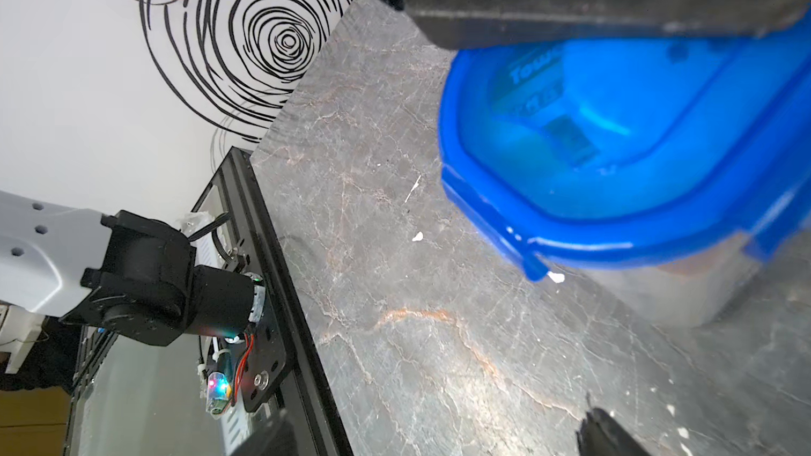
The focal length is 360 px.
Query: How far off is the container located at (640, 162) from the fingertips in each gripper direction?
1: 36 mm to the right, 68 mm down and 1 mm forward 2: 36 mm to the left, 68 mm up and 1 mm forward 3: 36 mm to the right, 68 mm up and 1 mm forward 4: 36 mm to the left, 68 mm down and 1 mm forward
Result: 3
